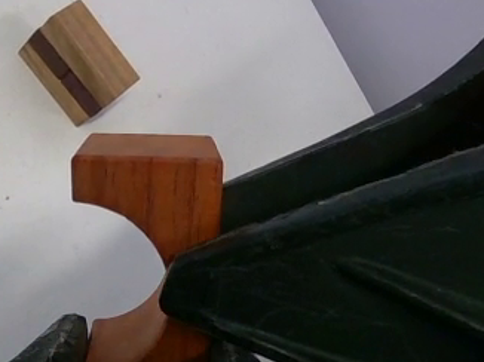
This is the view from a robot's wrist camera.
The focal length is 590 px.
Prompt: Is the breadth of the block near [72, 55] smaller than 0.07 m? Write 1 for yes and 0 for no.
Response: 1

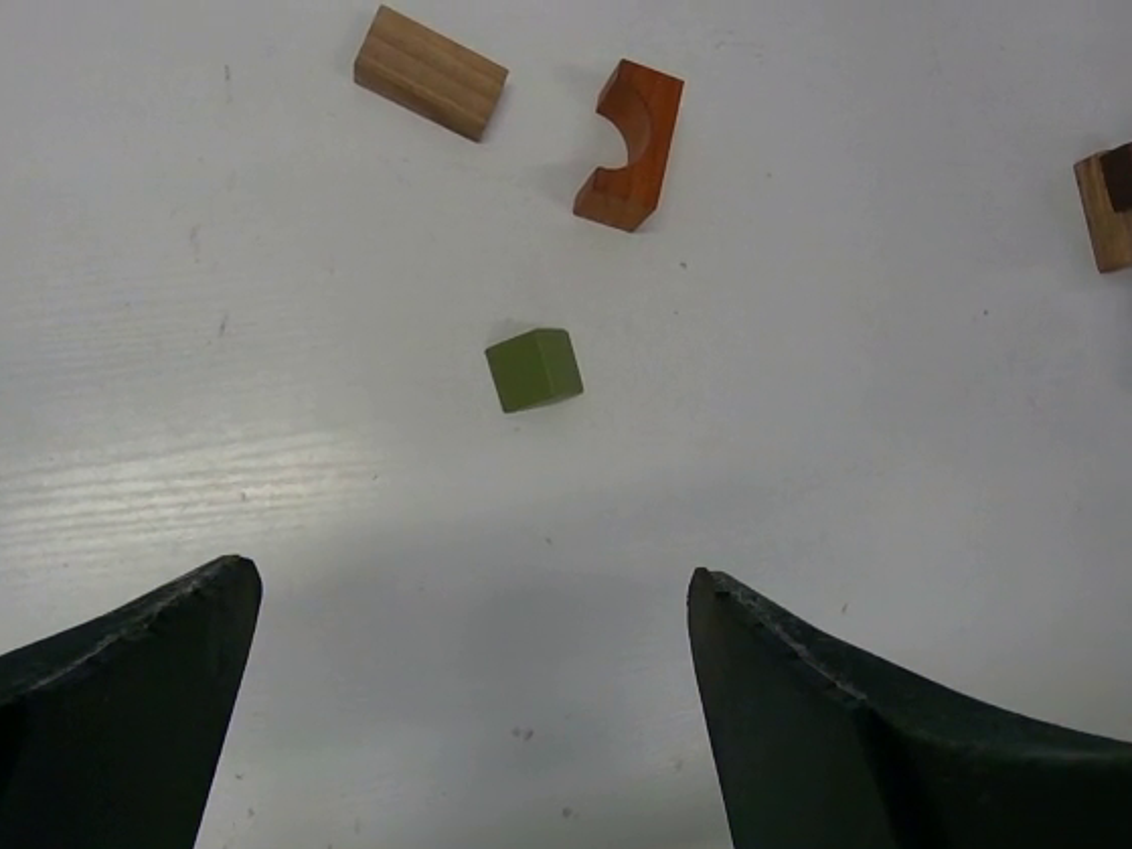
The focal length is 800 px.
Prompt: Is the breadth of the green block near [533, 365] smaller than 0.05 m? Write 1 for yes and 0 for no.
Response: 1

